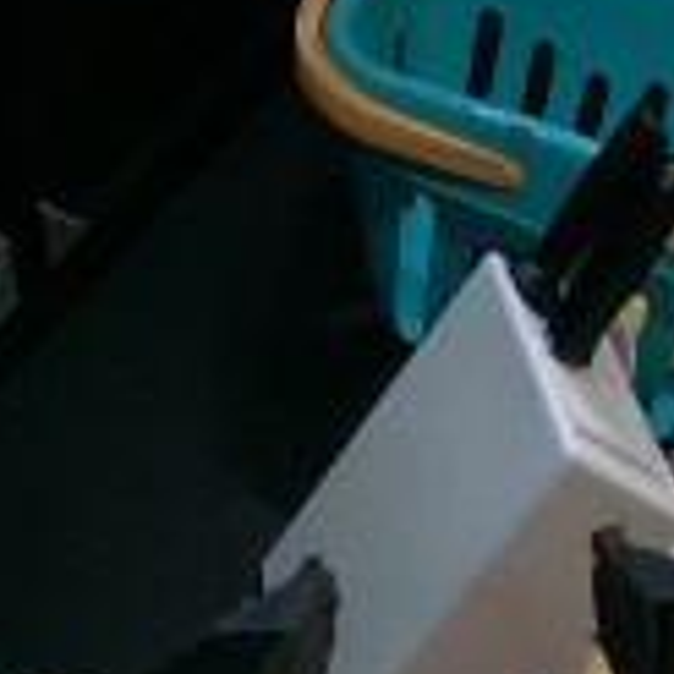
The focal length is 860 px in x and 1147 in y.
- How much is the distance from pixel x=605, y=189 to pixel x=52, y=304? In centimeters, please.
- 29.8 centimetres
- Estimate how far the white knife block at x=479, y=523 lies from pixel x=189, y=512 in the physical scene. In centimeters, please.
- 17.2 centimetres
